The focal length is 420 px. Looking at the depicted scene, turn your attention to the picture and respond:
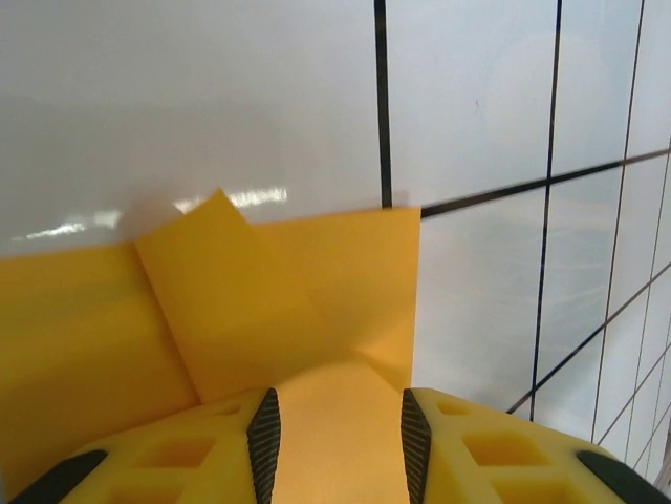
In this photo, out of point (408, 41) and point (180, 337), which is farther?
point (408, 41)

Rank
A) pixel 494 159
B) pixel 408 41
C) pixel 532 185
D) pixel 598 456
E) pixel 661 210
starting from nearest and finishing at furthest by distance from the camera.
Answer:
pixel 598 456 < pixel 408 41 < pixel 494 159 < pixel 532 185 < pixel 661 210

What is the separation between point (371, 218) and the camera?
106mm

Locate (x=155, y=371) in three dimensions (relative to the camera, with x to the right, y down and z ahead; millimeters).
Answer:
(-33, 22, 76)

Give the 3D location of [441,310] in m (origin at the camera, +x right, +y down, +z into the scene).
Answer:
(0.036, 0.018, 0.136)

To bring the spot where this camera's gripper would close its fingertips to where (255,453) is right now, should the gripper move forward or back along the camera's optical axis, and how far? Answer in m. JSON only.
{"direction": "back", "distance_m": 0.019}

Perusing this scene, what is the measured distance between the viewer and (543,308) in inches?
7.51

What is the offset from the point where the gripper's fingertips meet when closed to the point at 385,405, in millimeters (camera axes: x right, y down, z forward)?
(13, 9, 23)

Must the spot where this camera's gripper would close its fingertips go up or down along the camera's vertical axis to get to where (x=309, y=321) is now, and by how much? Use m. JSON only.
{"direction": "up", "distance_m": 0.019}

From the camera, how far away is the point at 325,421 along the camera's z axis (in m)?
0.103

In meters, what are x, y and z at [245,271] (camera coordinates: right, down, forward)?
(-0.017, 0.003, 0.082)

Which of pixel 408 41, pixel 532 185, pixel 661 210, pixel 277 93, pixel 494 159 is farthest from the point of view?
pixel 661 210

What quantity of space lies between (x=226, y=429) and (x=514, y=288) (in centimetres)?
13.5

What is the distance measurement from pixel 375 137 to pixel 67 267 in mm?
73

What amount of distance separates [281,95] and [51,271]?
5.3 cm

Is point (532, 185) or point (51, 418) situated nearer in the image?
point (51, 418)

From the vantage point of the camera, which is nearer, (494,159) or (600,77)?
(494,159)

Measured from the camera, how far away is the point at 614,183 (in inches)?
9.01

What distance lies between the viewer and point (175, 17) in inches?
2.73

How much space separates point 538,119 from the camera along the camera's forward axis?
0.158m

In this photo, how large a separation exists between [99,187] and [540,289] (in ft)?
0.587

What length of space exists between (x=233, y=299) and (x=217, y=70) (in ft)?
0.140

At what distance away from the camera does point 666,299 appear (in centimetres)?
37.2

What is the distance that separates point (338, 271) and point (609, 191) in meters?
0.200

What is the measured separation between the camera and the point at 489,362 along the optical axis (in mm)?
164

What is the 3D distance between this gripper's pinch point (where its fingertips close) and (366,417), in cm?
2.3

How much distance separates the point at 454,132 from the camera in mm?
125
